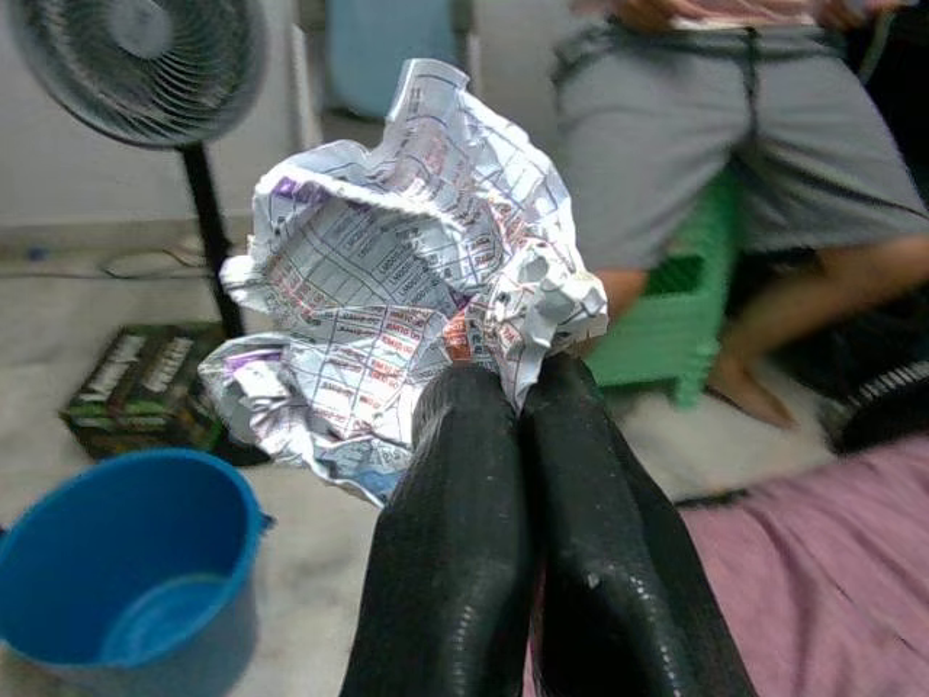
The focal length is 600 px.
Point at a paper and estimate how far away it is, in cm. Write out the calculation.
Position in the image: (414, 254)
Opposite edges: (227, 420), (551, 166)
Apparent span = √((551 − 227)² + (420 − 166)²) = 412 px
Real span ≈ 8.0 cm
Depth = focal length × real span / apparent span = 600 × 8.0 / 412 = 11.7 cm
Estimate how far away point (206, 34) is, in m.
0.66
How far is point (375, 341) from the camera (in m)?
0.12
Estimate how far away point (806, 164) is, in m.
0.80
